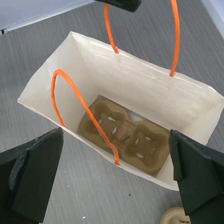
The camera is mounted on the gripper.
Checking the cardboard carrier at (124, 135) against point (119, 18), the farther from the camera turns out to be point (119, 18).
In this image, the depth of point (13, 163) is roughly 0.082 m.
Seen from the camera, point (54, 207) lies at a depth of 0.439 m.
Between point (180, 100) and point (131, 133), the nearer to the camera turns out to be point (180, 100).
